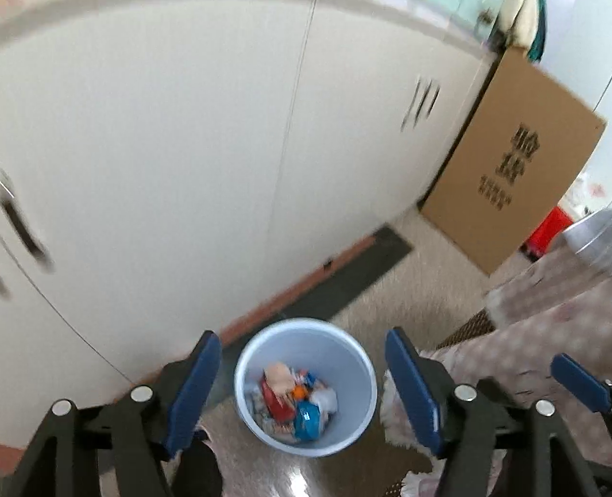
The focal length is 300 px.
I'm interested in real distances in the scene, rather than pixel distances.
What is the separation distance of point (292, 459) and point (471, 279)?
954 mm

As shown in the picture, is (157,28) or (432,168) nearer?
(157,28)

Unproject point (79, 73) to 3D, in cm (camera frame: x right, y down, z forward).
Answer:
(-17.2, -13.7, 14.7)

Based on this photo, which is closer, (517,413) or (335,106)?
(517,413)

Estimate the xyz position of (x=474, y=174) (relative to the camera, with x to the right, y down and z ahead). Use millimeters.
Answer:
(658, -293, 1001)

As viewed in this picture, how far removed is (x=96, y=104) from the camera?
0.178 meters

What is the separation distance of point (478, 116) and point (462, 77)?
30.0 centimetres

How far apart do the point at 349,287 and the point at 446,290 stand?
40.0cm

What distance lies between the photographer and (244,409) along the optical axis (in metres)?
0.421

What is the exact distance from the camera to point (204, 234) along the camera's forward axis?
413 millimetres

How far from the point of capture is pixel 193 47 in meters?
0.207

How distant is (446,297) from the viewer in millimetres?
1001

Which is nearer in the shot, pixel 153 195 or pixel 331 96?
pixel 153 195

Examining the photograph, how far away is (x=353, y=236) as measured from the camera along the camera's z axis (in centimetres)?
92.7

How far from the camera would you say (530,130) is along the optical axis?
2.455 feet

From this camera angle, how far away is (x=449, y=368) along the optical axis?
33.5 cm

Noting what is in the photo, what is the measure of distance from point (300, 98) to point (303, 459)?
75.4 cm

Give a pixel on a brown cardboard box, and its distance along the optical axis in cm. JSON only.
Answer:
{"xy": [516, 163], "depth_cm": 84.7}
